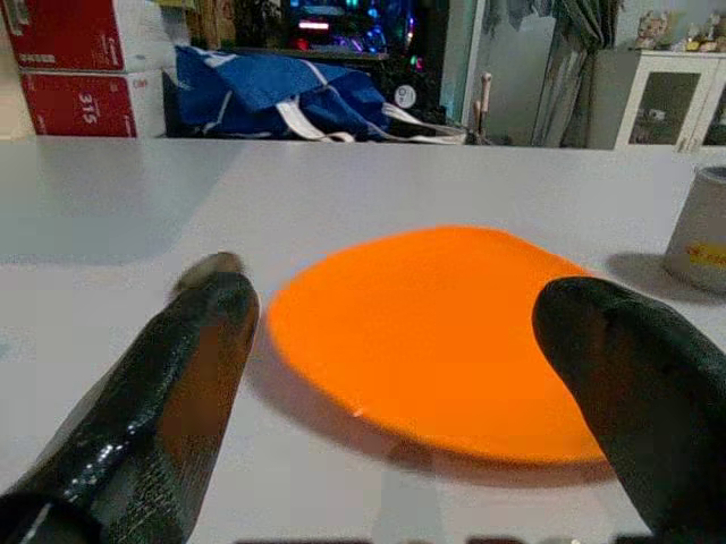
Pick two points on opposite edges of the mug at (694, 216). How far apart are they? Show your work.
Physical span ≈ 8.4 cm
Edges: (694, 176), (694, 287)
Apparent span = 287 - 176 = 111 px
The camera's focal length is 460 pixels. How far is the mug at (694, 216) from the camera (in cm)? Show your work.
Distance from the camera = focal length * physical span / apparent span = 460 * 8.4 / 111 = 34.8 cm
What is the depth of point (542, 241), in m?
0.411
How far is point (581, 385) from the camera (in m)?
0.089
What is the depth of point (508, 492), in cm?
17.7
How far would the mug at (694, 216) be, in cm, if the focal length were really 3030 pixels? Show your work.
Distance from the camera = focal length * physical span / apparent span = 3030 * 8.4 / 111 = 229.3 cm
